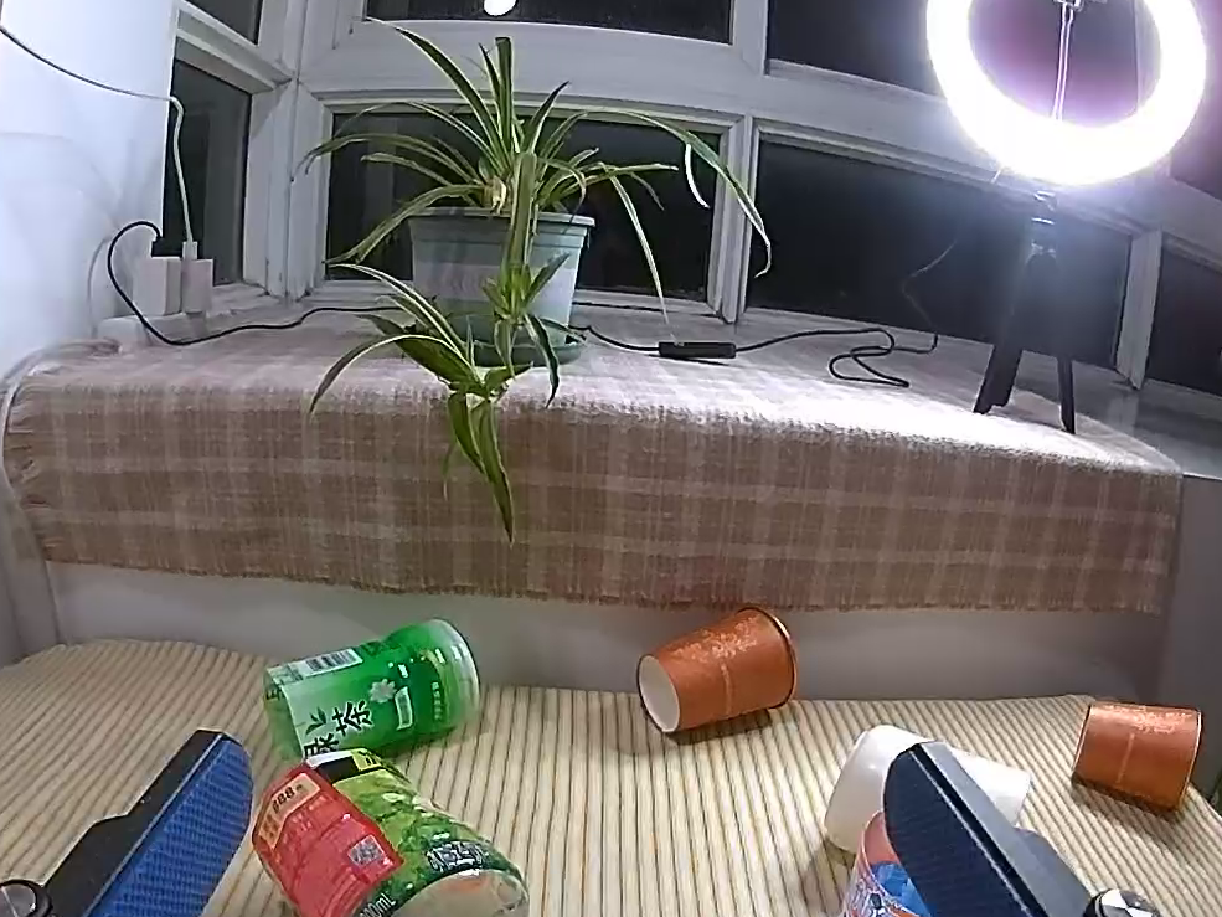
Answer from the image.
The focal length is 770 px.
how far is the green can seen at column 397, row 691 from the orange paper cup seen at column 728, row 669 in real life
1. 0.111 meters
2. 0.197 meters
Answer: 2
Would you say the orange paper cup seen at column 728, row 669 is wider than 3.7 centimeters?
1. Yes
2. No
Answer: 1
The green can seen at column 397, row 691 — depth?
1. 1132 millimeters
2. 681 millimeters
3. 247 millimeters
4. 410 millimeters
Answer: 4
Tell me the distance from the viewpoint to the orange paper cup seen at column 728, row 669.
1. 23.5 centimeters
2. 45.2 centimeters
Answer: 2
